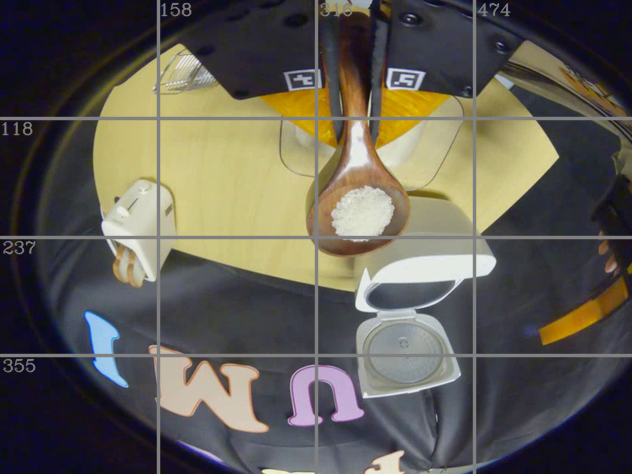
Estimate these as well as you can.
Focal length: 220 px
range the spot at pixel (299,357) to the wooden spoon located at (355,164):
70.5 cm
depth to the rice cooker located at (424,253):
25.3 cm
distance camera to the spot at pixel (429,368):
32.7 cm
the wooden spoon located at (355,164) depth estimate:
11.4 cm
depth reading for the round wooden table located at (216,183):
37.5 cm
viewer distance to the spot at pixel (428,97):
6.5 cm
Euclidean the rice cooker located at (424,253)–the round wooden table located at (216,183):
39.4 cm
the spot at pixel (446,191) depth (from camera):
36.7 cm
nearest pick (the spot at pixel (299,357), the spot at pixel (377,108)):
The spot at pixel (377,108)
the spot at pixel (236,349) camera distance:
52.5 cm
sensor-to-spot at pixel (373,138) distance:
11.0 cm
